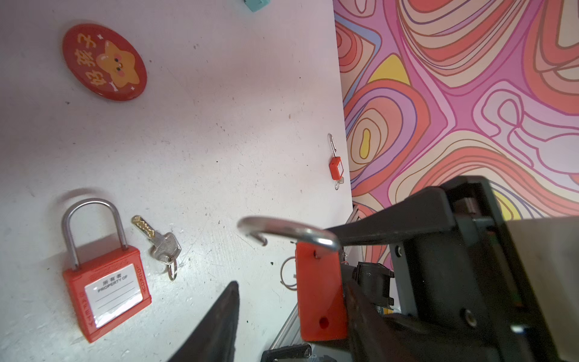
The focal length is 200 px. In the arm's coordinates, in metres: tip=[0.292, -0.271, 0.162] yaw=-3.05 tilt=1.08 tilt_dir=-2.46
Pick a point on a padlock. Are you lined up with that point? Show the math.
Padlock: at (105, 283)
Where the gripper would land if it went straight down: (289, 295)
Gap right in the picture ≈ -0.029 m
Gap up in the picture ≈ -0.014 m (as if seen from straight overhead; perspective puts the point's pixel above the landing spot)
Picture right, in the arm's axes = (cos(yaw), sin(yaw)) = (cos(-3.05), sin(-3.05)) = (-0.996, -0.091)
Picture up, in the arm's axes = (-sin(yaw), cos(yaw)) = (0.091, -0.996)
Move = gap right × picture right + gap up × picture up = -0.029 × (-0.996, -0.091) + (-0.014) × (0.091, -0.996) = (0.028, 0.017) m
Target = tip + move = (0.292, -0.271) + (0.028, 0.017) = (0.320, -0.254) m
Distance to move = √(0.028² + 0.017²) = 0.033 m
Lined up (within 0.02 m)? 0.033 ≥ 0.02, so no
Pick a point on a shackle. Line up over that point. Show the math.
Shackle: at (65, 224)
Where the gripper would land if it went straight down: (289, 295)
Gap right in the picture ≈ -0.047 m
Gap up in the picture ≈ 0.024 m
Picture right, in the arm's axes = (cos(yaw), sin(yaw)) = (cos(-3.05), sin(-3.05)) = (-0.996, -0.091)
Picture up, in the arm's axes = (-sin(yaw), cos(yaw)) = (0.091, -0.996)
Move = gap right × picture right + gap up × picture up = -0.047 × (-0.996, -0.091) + 0.024 × (0.091, -0.996) = (0.049, -0.020) m
Target = tip + move = (0.292, -0.271) + (0.049, -0.020) = (0.341, -0.291) m
Distance to move = √(0.049² + (-0.020)²) = 0.053 m
Lined up already (within 0.02 m)? 0.053 ≥ 0.02, so no
